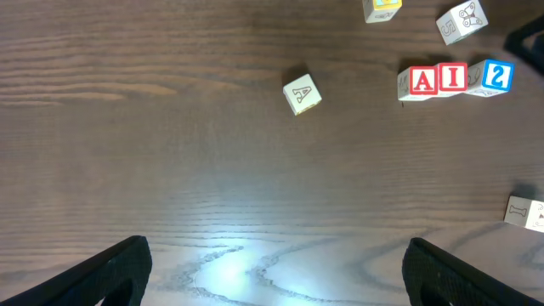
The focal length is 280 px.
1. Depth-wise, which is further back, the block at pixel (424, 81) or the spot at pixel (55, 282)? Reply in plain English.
That's the block at pixel (424, 81).
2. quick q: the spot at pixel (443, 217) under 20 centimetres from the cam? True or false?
False.
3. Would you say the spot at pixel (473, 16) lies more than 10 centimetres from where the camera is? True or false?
True.
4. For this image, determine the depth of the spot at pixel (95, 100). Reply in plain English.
Maybe 31.8 centimetres.
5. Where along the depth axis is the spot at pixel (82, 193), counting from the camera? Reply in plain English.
Roughly 31.9 centimetres from the viewpoint.
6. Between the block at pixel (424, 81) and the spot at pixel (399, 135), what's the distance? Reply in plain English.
Somewhere around 6.3 centimetres.
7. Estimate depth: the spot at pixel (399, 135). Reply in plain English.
The depth is 31.3 centimetres.
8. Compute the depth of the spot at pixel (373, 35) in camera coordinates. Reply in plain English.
Depth: 31.3 centimetres.
